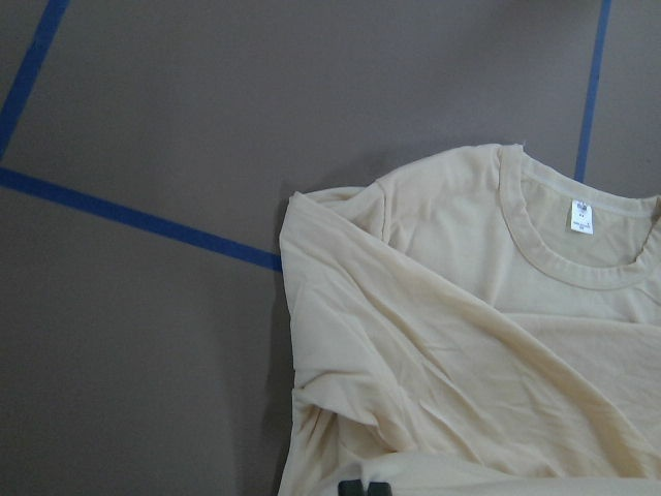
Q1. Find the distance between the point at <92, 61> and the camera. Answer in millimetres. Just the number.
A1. 292

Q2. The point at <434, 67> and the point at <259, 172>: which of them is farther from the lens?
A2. point at <434, 67>

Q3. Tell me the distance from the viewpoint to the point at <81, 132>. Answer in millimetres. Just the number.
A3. 285

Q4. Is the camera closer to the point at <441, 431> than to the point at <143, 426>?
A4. no

